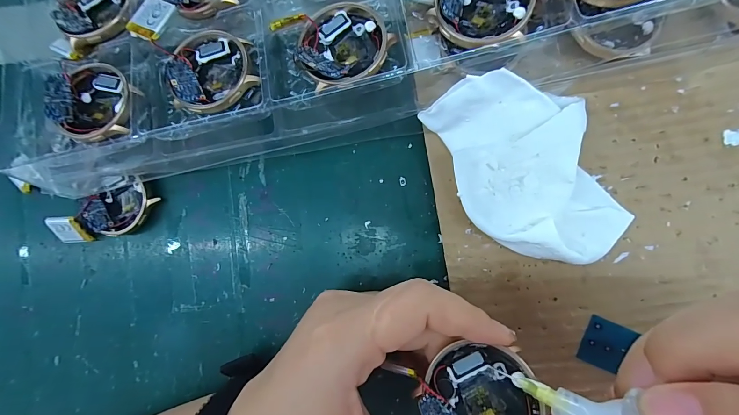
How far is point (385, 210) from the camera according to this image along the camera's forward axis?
20.1 centimetres

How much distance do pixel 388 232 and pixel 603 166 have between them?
0.118 metres

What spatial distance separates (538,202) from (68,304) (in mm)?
294

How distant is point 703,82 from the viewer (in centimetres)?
17.0

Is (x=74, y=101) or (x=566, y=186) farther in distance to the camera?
(x=74, y=101)

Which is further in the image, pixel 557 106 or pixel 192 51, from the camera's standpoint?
pixel 192 51

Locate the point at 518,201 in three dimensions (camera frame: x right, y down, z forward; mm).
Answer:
(75, -3, 171)

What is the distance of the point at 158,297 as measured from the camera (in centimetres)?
21.5

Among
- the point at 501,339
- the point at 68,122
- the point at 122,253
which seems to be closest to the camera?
the point at 501,339

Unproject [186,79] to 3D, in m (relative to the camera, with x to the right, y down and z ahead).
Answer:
(-0.096, -0.067, 0.178)

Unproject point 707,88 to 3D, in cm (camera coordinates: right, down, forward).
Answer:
(16.9, -6.0, 17.0)

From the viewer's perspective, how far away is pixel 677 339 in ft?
0.304

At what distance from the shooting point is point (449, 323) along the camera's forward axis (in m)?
0.130

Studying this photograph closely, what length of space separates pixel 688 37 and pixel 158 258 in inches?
12.60

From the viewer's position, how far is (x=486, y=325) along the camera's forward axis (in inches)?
5.31

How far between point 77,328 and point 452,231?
0.813ft

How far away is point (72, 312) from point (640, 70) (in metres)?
0.366

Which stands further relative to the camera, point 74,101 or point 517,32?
point 74,101

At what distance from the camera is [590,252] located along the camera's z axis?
0.546 feet

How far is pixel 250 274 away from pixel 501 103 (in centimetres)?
17.1

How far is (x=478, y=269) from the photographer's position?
181 millimetres

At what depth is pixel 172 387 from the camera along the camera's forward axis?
0.694 ft

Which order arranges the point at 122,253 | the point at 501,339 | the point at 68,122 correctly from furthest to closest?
the point at 122,253 > the point at 68,122 > the point at 501,339
